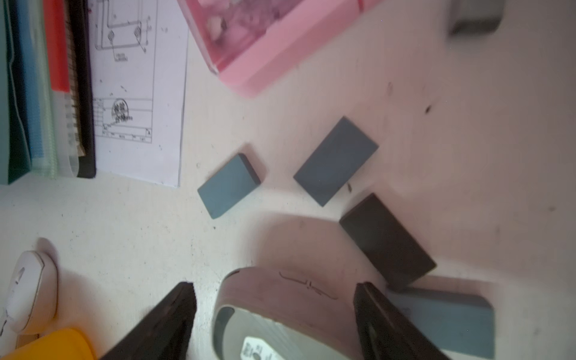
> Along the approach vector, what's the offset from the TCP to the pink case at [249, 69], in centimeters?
8.6 cm ahead.
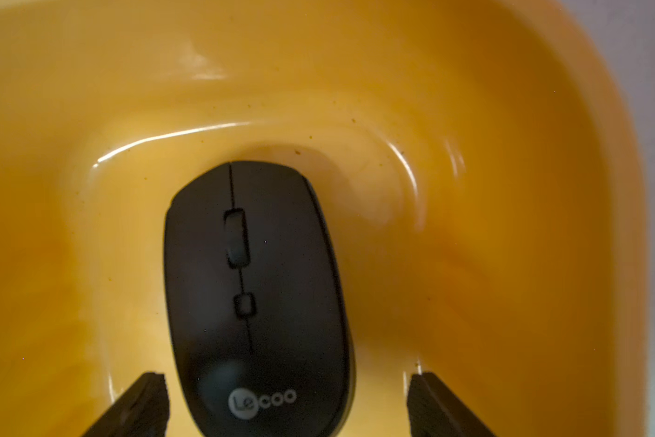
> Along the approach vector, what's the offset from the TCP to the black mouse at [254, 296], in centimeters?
0.9 cm ahead.
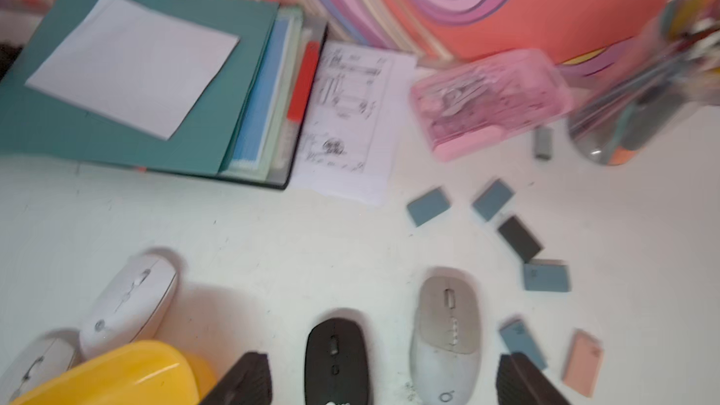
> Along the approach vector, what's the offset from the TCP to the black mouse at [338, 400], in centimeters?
11.7 cm ahead.
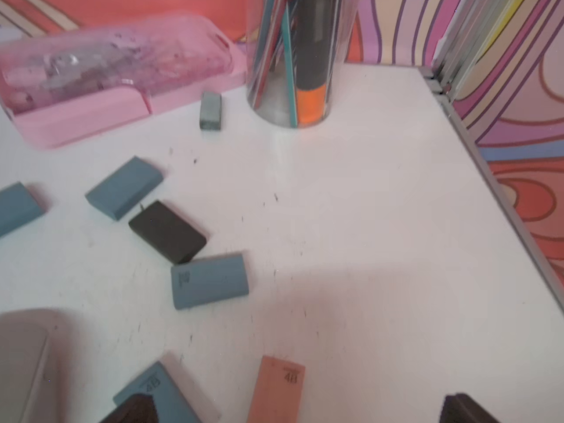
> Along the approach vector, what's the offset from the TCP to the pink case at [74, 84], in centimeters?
20.8 cm ahead.
